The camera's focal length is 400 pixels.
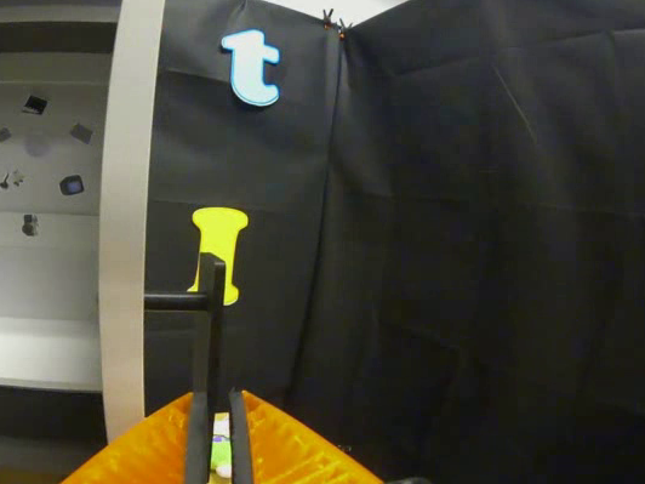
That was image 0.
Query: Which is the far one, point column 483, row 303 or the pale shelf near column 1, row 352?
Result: point column 483, row 303
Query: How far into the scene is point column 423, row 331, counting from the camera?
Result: roughly 95.1 centimetres
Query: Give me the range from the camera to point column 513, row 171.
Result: roughly 75.7 centimetres
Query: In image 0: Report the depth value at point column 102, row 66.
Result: roughly 61.6 centimetres
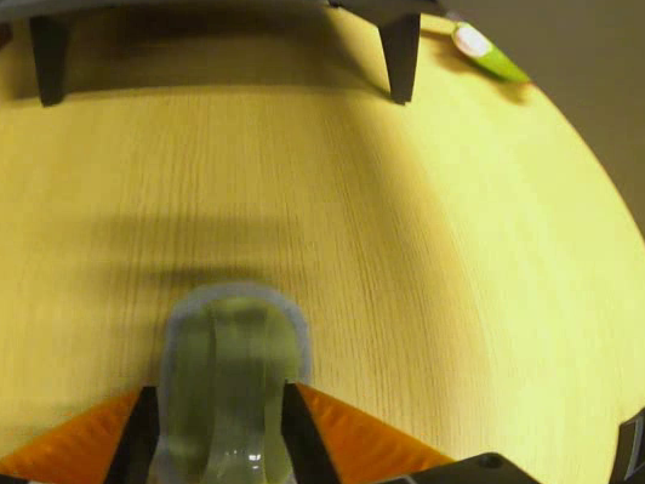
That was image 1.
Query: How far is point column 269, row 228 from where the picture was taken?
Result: roughly 22.1 centimetres
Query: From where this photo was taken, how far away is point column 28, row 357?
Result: roughly 15.0 centimetres
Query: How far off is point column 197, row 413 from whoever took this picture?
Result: roughly 14.2 centimetres
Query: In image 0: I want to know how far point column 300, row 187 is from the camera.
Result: roughly 110.2 centimetres
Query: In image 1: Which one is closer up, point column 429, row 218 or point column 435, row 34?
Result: point column 429, row 218
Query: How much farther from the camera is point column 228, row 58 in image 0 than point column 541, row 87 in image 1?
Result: 78.9 centimetres
